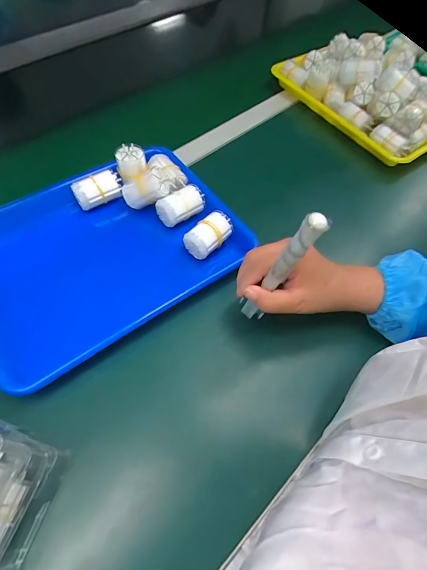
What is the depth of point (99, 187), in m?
0.460
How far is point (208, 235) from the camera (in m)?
0.432
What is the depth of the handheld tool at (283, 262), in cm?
32.6
